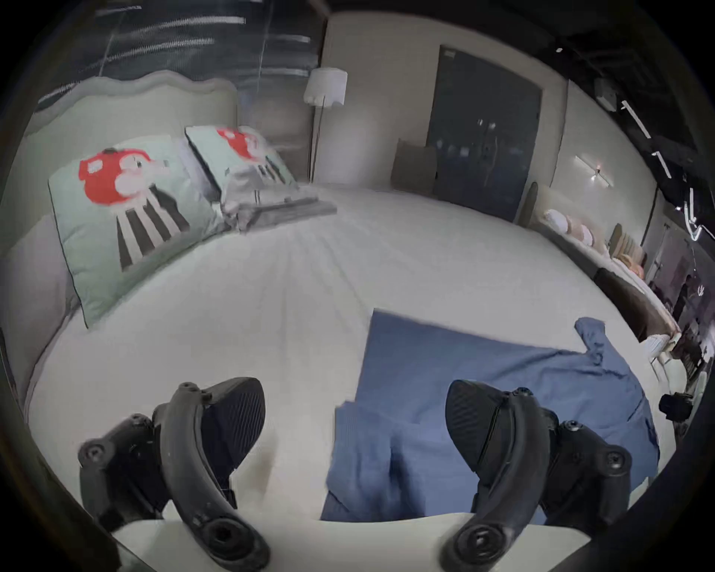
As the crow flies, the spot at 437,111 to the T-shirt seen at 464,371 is 2.756 m.
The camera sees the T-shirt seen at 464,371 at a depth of 0.220 m.
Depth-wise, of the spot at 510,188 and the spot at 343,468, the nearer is the spot at 343,468.
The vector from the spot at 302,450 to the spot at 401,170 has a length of 1.902 m.
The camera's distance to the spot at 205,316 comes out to 0.244 m.
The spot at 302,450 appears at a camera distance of 0.143 m.
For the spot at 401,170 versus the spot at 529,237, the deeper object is the spot at 401,170.
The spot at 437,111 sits 1.786 m from the camera.
